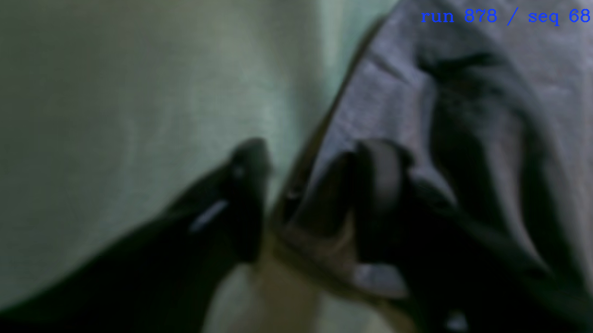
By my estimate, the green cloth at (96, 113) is 0.100m from the camera.
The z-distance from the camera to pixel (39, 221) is 0.093m.
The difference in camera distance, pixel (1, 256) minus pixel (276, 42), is -0.030m.
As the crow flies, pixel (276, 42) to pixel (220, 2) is 0.025m.
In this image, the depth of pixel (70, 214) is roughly 0.095m.
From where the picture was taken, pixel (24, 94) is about 0.095m away.
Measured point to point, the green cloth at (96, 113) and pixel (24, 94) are 0.020m apart.
